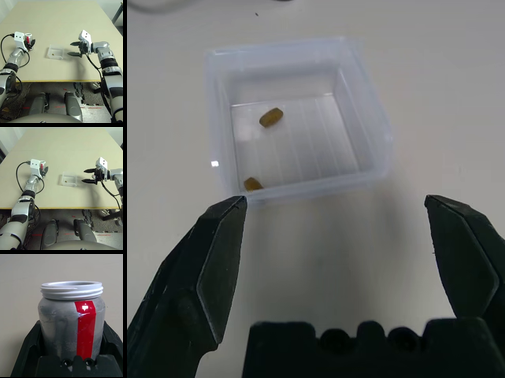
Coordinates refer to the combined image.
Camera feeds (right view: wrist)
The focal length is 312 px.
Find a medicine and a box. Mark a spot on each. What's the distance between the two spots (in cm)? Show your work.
Medicine: pixel (270, 117), depth ≈ 21.1 cm
Box: pixel (375, 118), depth ≈ 21.4 cm
Gap across the image ≈ 7.1 cm
Depth gap = 21.4 - 21.1 = 0.3 cm
Straight-line distance = √(gap across the image² + depth gap²) = √(7.1² + 0.3²) = 7.1 cm
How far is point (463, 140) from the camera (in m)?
0.223
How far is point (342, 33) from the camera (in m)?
0.287
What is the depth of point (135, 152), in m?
0.201
